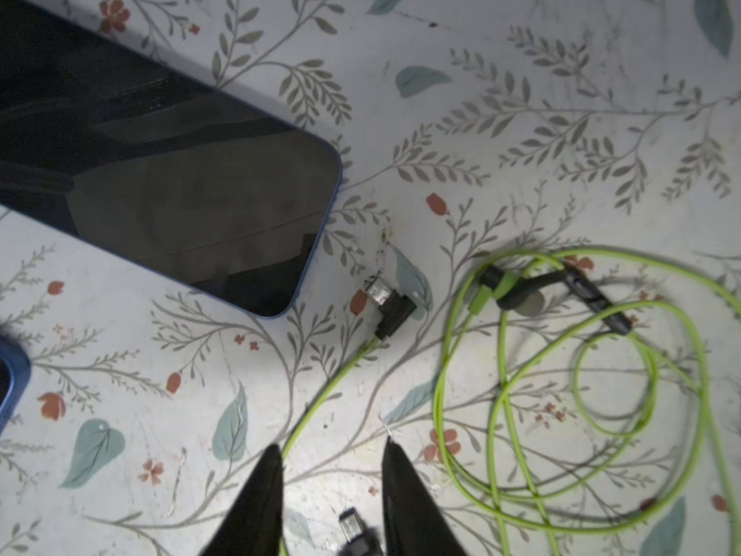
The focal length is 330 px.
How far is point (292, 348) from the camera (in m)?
0.139
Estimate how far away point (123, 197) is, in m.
0.128
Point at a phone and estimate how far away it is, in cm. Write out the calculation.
Location: (91, 139)
Edges: (97, 246), (173, 70)
Span in pixels = sqrt((173 - 97)^2 + (246 - 70)^2) = 192 px
Real span: about 7.0 cm
Depth = focal length * real span / span in pixels = 330 * 7.0 / 192 = 12.0 cm
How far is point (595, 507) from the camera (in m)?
0.143
